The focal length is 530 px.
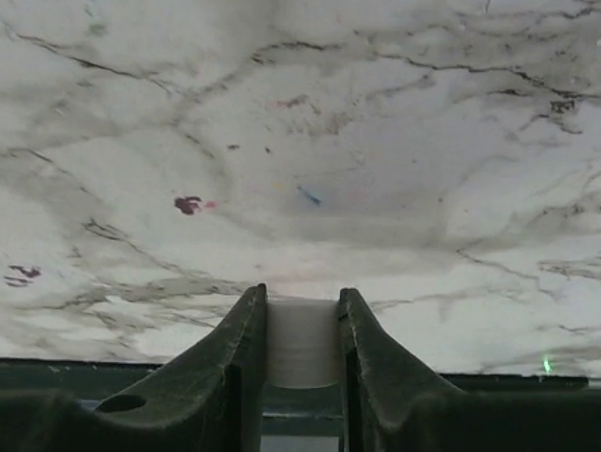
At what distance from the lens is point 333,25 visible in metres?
0.107

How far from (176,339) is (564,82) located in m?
0.195

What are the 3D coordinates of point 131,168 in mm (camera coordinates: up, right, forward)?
(16, -46, 147)

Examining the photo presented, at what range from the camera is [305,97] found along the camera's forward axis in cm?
12.4

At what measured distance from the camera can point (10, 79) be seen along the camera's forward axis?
12.3 cm

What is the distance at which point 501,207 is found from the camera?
6.15 inches

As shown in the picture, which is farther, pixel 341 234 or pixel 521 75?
pixel 341 234

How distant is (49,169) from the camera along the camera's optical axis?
14.9cm

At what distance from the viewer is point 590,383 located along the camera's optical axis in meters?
0.291

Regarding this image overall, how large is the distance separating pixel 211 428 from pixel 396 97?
0.082m

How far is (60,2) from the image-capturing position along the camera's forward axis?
0.348ft

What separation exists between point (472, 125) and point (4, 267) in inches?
6.59

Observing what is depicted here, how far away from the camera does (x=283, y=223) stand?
16.8 centimetres

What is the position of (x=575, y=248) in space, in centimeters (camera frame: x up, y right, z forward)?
(-0.8, 9.3, 17.4)

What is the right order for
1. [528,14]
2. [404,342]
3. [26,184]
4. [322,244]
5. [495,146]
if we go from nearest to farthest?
1. [528,14]
2. [495,146]
3. [26,184]
4. [322,244]
5. [404,342]

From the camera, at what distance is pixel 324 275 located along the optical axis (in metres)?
0.194

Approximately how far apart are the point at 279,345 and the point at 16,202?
3.61 inches

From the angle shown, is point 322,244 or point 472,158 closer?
point 472,158

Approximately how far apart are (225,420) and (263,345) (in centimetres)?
4.1

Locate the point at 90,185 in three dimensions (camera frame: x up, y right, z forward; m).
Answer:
(0.011, -0.060, 0.155)

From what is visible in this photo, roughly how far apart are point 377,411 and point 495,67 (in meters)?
0.083

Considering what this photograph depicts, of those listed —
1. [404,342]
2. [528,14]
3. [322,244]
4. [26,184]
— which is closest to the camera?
[528,14]

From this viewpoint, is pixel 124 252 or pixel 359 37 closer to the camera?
pixel 359 37
